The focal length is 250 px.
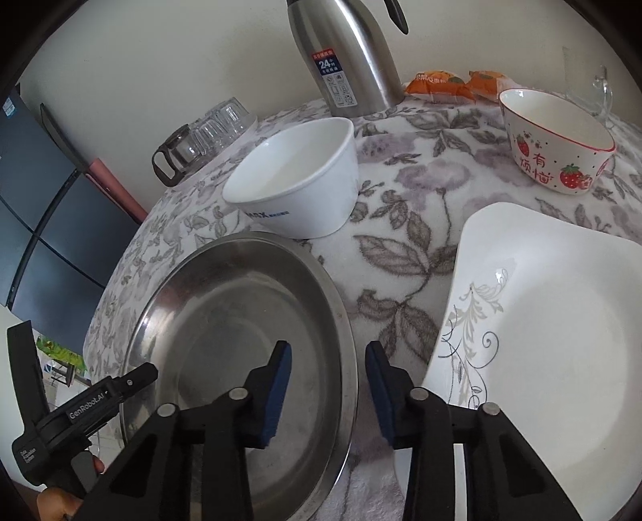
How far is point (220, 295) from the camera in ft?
0.695

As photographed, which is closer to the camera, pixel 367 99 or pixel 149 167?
pixel 367 99

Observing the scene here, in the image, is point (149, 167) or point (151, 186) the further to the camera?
point (151, 186)

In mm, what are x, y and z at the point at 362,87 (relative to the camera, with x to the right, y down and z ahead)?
(52, -272, 260)

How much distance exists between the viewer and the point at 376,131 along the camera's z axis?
24.9cm

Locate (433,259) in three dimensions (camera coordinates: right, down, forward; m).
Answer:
(0.070, -0.015, 0.149)

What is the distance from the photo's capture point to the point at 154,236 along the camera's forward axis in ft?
1.281

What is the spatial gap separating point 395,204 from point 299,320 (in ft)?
0.380

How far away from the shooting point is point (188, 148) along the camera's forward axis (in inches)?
17.41

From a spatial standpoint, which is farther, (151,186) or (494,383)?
(151,186)

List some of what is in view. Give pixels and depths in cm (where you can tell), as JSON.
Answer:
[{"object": "white square plate", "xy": [562, 341]}, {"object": "steel thermos", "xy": [349, 60]}, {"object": "round steel plate", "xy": [225, 321], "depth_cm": 19.4}, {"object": "glass mug", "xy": [590, 80]}, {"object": "white bowl", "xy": [297, 180]}, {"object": "strawberry-print bowl", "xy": [558, 144]}]

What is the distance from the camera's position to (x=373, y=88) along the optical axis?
0.857 feet

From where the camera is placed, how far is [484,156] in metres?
0.173

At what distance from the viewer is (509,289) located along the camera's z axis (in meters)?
0.110

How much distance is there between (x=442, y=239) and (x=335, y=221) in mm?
82

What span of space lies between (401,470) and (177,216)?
466mm

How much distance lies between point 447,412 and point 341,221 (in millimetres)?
158

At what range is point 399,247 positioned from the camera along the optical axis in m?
0.163
